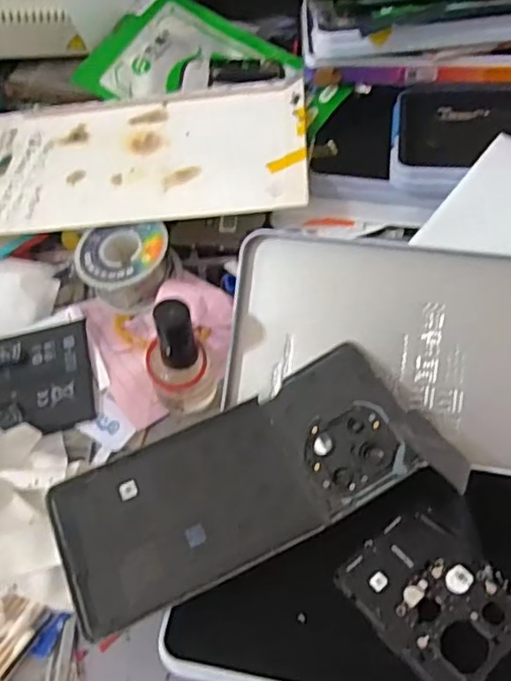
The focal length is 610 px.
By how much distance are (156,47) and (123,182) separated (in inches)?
5.00

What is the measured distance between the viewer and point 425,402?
290 mm

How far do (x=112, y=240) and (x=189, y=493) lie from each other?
16.2 cm

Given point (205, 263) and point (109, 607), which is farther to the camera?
point (205, 263)

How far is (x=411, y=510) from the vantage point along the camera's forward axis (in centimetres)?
26.5

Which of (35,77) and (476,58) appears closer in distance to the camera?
(476,58)

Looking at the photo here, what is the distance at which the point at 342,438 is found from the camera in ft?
0.902

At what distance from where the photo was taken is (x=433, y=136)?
1.274 ft

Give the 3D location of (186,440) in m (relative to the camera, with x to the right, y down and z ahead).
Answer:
(-0.032, 0.047, 0.286)

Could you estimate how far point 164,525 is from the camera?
0.261 m

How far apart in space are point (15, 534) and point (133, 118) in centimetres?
27.2

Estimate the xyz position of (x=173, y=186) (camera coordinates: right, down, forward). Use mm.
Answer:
(-49, -92, 366)

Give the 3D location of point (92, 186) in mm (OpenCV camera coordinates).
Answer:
(-100, -94, 377)

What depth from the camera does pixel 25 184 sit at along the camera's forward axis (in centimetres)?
38.5

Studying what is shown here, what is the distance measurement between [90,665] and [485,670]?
15.9 cm

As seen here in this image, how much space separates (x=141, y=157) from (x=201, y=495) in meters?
0.222

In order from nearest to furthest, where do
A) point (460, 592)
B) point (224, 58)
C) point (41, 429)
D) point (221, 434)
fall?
point (460, 592)
point (221, 434)
point (41, 429)
point (224, 58)

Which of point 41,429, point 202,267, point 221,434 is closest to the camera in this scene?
point 221,434

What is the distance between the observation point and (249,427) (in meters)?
0.288

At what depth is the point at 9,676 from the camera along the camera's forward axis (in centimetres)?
25.7

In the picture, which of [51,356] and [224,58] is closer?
[51,356]

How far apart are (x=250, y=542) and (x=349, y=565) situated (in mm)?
43

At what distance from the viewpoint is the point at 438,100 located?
0.403 m
